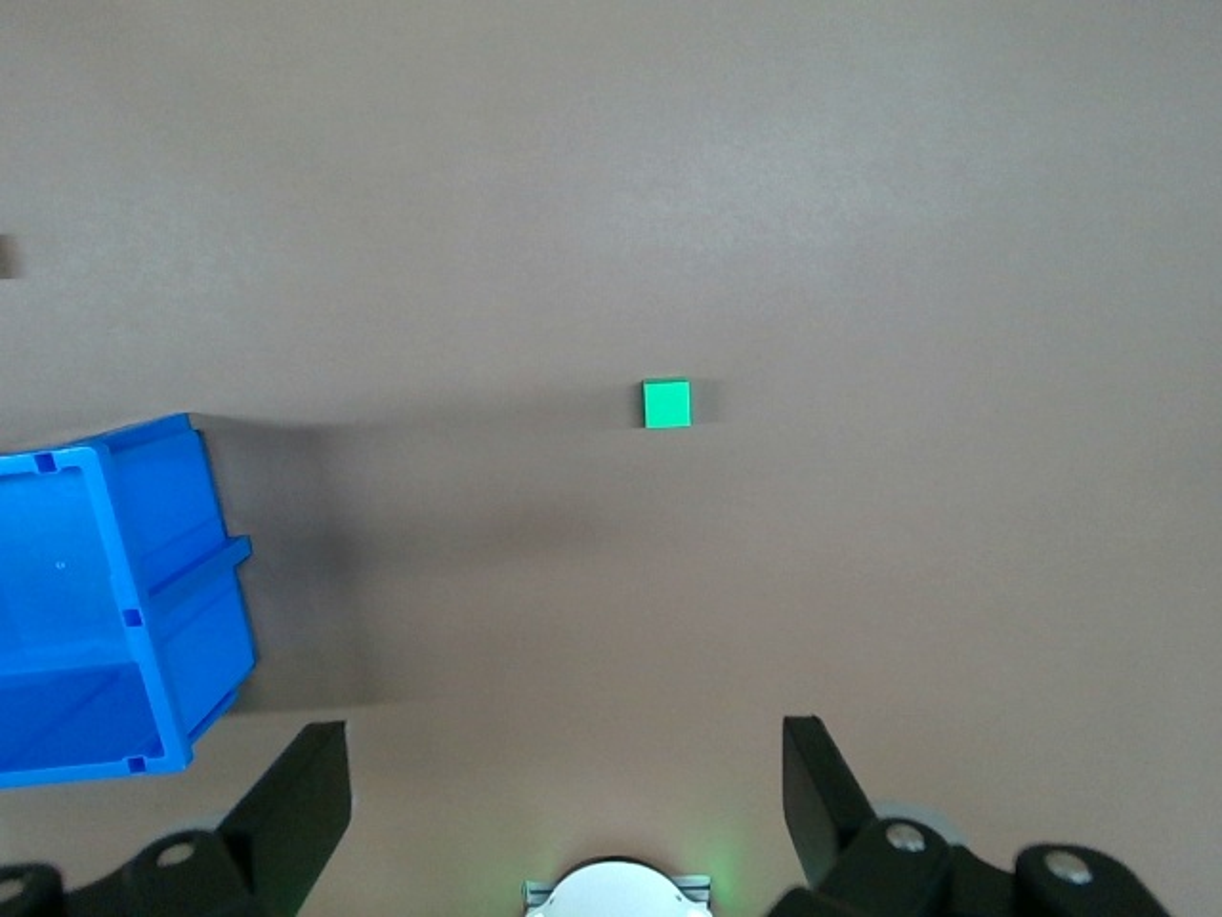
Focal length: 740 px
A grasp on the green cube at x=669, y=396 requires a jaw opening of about 3.6 cm.
